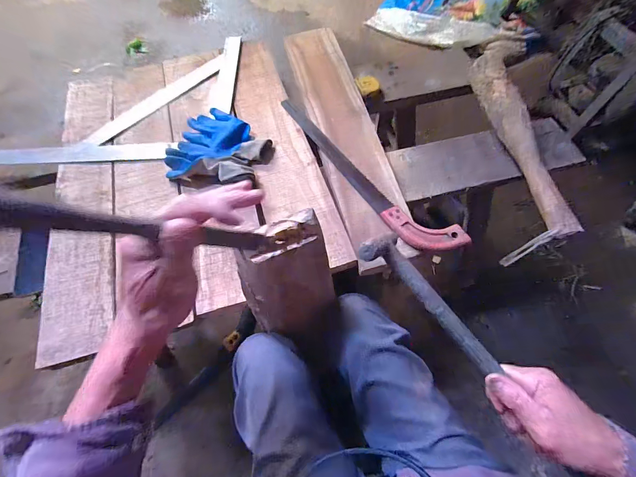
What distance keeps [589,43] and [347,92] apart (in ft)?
3.830

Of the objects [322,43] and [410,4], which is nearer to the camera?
[322,43]

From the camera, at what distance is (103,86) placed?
76.9 centimetres

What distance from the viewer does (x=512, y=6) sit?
4.849ft

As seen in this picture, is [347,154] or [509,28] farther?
[509,28]

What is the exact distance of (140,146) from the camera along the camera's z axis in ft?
2.239

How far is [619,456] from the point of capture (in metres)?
0.289

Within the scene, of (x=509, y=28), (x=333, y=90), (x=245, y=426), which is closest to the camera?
(x=245, y=426)

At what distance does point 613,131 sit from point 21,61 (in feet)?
8.425

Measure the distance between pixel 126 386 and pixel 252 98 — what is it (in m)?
0.657

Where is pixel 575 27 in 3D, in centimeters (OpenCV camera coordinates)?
(118.2, -96.9, 144.2)

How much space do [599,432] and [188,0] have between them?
242.2 centimetres

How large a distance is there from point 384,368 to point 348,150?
426 mm

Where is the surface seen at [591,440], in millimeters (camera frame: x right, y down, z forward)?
(260, 192, 298)

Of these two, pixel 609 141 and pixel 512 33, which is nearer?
pixel 609 141

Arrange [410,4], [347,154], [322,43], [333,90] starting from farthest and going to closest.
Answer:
[410,4], [322,43], [333,90], [347,154]

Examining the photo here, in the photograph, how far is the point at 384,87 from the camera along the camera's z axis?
792mm

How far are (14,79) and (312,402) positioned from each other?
6.813ft

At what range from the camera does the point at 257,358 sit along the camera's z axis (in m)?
0.492

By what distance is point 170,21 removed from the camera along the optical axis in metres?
1.731

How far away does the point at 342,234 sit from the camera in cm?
57.4

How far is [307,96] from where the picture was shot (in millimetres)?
726

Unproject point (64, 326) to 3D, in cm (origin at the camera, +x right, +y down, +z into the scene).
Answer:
(-41.9, 14.5, 51.9)
